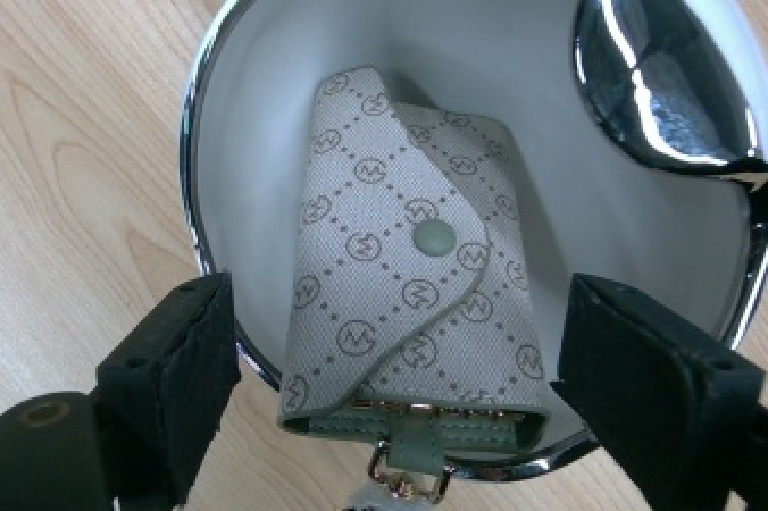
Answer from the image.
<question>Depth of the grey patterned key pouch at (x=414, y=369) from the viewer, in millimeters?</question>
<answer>112</answer>
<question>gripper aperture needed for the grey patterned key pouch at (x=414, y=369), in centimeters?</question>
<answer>6.0</answer>
